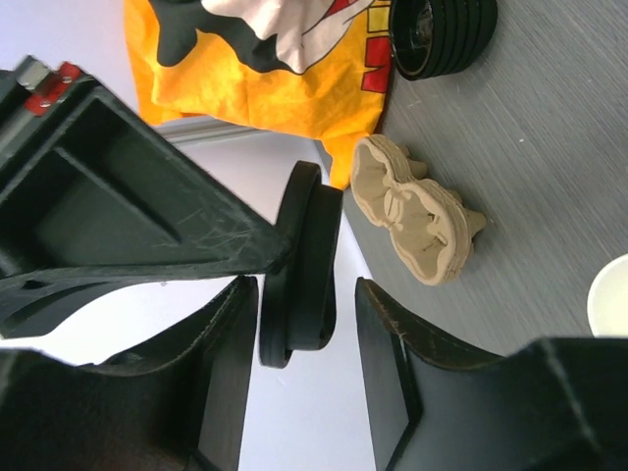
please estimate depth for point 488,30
34.0 cm

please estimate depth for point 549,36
30.1 cm

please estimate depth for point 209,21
42.8 cm

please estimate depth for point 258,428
61.8 cm

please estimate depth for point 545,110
32.0 cm

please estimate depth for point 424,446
6.5 cm

